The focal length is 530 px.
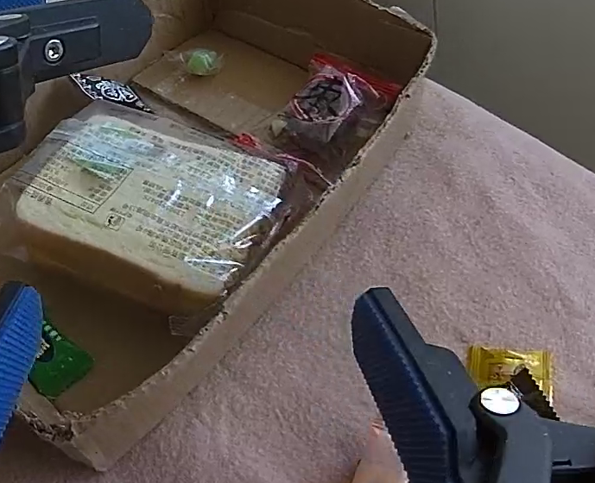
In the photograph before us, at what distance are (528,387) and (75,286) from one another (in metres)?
0.201

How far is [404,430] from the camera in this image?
93mm

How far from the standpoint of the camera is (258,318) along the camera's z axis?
22.3 cm

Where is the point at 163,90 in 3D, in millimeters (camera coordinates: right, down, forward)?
(-78, -89, 298)

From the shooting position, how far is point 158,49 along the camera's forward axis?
0.311 meters

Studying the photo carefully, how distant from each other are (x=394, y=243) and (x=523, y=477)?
0.636ft

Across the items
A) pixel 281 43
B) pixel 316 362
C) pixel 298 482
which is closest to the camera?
pixel 298 482

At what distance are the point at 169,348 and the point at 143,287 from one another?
0.031 metres

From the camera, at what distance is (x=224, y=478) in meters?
0.187

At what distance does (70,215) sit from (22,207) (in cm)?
2.3

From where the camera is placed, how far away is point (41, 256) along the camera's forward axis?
0.685 ft

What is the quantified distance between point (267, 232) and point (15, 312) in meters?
0.126

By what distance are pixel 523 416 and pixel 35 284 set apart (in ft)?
0.676

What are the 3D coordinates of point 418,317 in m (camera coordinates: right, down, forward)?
(0.055, 0.035, 0.236)

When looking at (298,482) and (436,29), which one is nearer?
(298,482)

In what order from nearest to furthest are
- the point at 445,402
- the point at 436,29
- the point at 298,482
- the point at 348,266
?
the point at 445,402 → the point at 298,482 → the point at 348,266 → the point at 436,29

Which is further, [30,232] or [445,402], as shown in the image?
[30,232]

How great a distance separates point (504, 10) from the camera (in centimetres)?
62.7

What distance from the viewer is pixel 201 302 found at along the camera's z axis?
0.191 meters

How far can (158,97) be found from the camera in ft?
0.973

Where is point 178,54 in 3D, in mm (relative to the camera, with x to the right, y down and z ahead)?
(-74, -119, 317)

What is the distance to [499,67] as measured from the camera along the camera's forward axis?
0.689 metres

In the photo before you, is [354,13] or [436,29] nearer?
[354,13]
